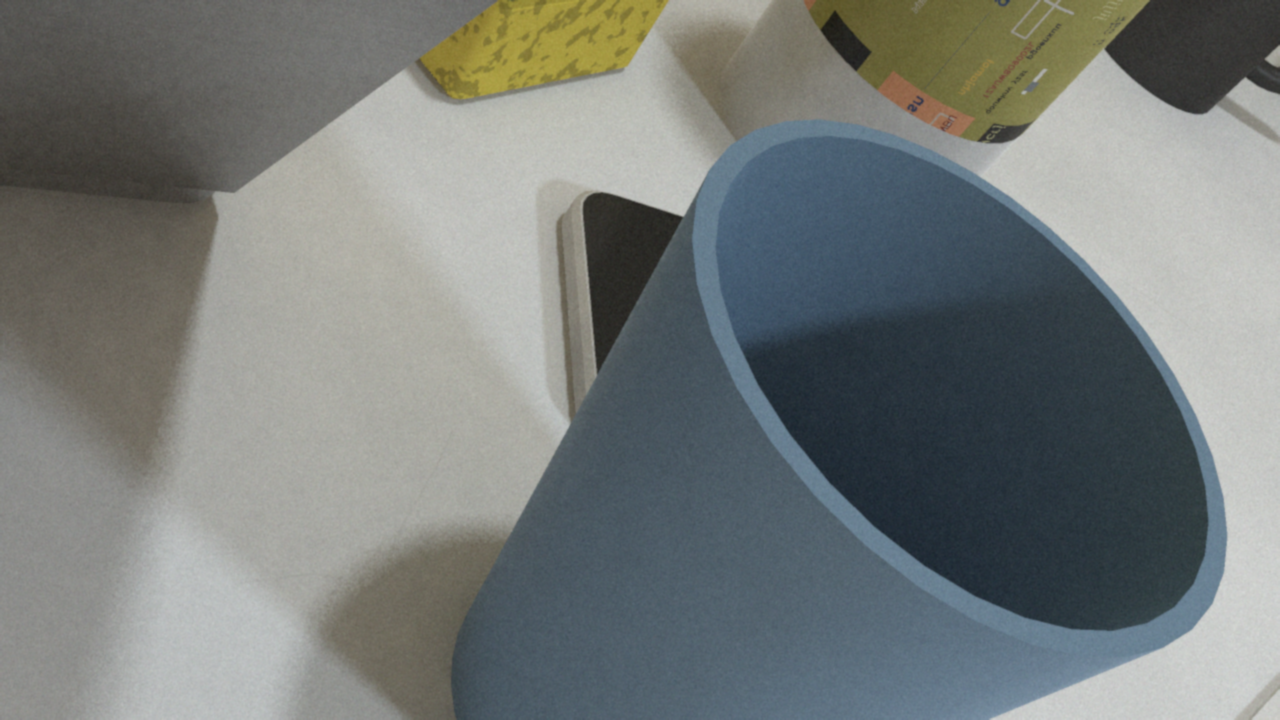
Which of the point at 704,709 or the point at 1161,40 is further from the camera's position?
the point at 1161,40

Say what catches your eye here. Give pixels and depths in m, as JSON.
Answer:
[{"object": "cup", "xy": [905, 414], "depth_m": 0.205}]

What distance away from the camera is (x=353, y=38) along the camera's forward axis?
0.549 feet

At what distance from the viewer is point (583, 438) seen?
0.169 metres

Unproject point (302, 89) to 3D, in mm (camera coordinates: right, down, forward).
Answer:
(-49, -39, 187)

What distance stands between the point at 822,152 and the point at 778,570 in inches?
2.48

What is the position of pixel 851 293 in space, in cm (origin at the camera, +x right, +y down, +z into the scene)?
(3.2, -1.0, 19.7)

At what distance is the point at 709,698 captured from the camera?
158 mm

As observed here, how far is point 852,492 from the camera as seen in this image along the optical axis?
0.214 meters

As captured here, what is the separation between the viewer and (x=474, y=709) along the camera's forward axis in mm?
203

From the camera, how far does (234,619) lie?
20.2 cm

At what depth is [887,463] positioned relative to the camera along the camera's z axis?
0.209 meters

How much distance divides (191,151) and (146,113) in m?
0.021

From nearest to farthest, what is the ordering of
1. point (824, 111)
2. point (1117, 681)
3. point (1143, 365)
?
point (1143, 365) < point (1117, 681) < point (824, 111)

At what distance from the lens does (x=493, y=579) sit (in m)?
0.201

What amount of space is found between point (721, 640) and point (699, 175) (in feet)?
0.658

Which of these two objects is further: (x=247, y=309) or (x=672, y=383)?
(x=247, y=309)

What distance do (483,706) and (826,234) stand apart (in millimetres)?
88
